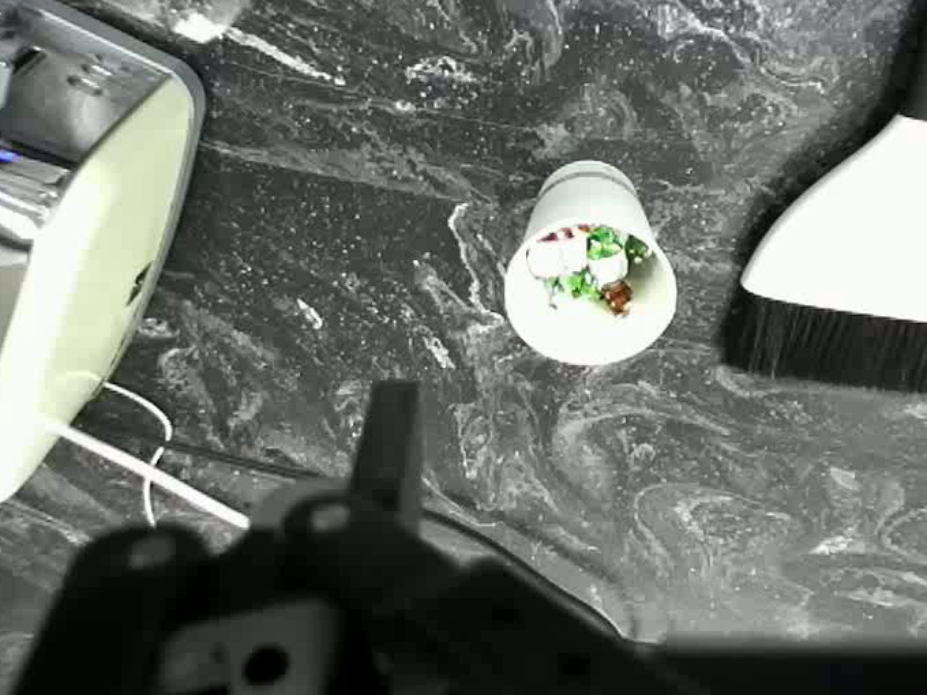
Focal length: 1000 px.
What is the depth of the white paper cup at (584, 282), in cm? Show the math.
Actual size: about 10.7 cm
Opposite edges: (541, 189), (621, 359)
Size in the image = sqrt((621 - 541)^2 + (359 - 189)^2) = 188 px
Depth = focal length * actual size / size in the image = 1000 * 10.7 / 188 = 56.9 cm
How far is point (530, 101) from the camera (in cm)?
58.3
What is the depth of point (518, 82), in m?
0.58
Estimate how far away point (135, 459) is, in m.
0.73
